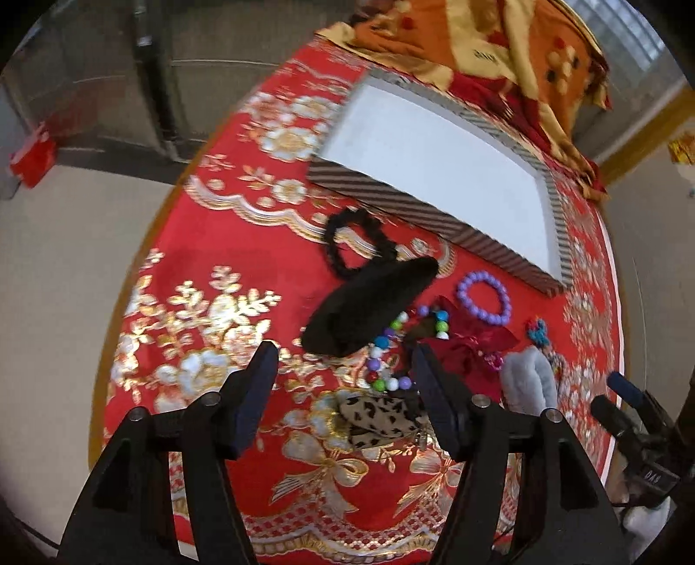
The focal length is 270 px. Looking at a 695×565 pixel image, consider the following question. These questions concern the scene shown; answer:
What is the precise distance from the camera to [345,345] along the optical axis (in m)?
0.177

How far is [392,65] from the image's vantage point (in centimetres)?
35.1

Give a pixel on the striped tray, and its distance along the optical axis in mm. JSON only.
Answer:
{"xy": [378, 191], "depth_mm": 217}

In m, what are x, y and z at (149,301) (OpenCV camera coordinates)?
(-0.150, 0.012, 0.167)

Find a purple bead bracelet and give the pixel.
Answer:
[484, 297]

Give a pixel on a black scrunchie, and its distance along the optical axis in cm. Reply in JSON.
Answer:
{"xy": [352, 240], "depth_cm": 22.8}

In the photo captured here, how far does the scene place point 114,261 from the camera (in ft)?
2.935

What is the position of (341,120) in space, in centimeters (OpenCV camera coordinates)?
(-0.3, -18.5, 26.1)

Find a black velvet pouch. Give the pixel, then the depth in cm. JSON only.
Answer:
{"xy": [369, 304], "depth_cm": 17.5}

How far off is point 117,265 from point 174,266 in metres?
1.154

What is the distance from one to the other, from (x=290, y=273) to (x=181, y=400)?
0.131 m

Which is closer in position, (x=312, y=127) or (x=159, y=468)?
(x=159, y=468)

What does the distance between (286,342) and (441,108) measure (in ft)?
1.222

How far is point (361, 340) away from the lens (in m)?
0.180

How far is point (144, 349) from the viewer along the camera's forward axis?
0.516 feet

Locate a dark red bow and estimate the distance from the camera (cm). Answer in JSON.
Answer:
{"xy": [469, 343], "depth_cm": 18.1}

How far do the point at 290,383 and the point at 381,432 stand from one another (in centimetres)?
7.3

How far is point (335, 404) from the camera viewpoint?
0.185 m

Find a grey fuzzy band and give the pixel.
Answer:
(528,383)

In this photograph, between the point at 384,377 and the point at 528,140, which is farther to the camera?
the point at 528,140

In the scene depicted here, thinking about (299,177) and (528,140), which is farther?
(528,140)

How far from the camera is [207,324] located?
18.0 cm

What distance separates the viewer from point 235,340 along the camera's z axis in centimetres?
18.2
